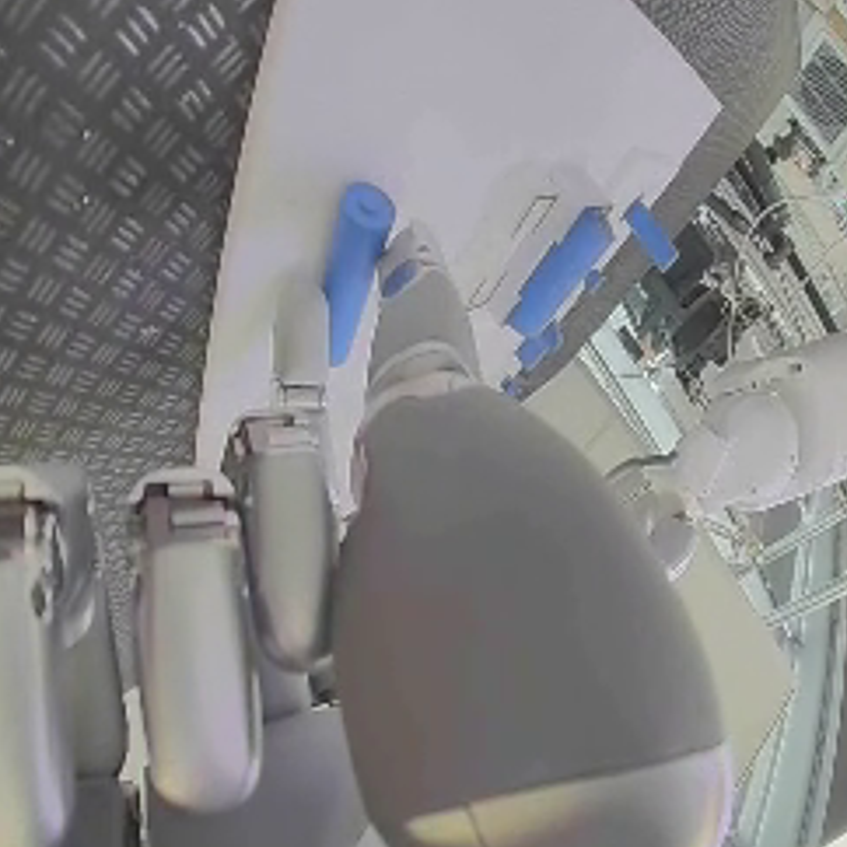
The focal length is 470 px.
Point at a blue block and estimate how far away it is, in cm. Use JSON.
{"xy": [575, 257], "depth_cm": 20.1}
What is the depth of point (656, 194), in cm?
32.6
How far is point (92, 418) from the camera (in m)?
0.121
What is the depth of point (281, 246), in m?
0.123
